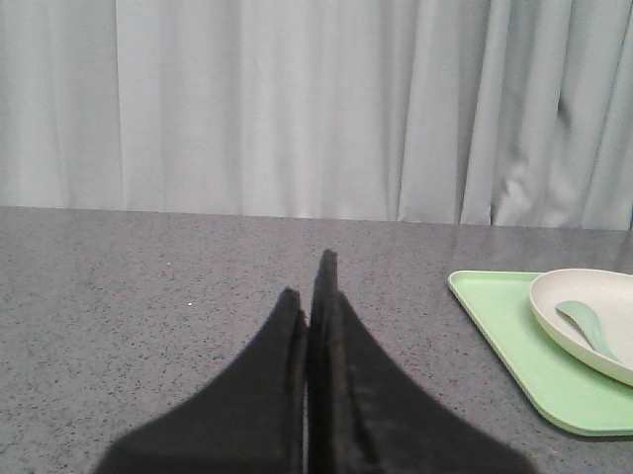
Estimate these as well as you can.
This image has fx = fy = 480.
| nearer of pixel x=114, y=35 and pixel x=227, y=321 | pixel x=227, y=321 |
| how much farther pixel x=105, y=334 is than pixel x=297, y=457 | 39 cm |
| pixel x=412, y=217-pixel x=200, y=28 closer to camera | pixel x=200, y=28 |
